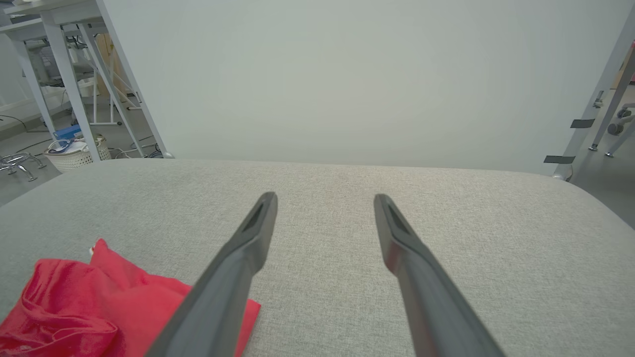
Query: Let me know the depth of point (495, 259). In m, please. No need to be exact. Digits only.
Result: 0.25
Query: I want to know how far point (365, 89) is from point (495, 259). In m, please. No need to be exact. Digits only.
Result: 0.45
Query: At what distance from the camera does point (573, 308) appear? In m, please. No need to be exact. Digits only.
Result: 0.21
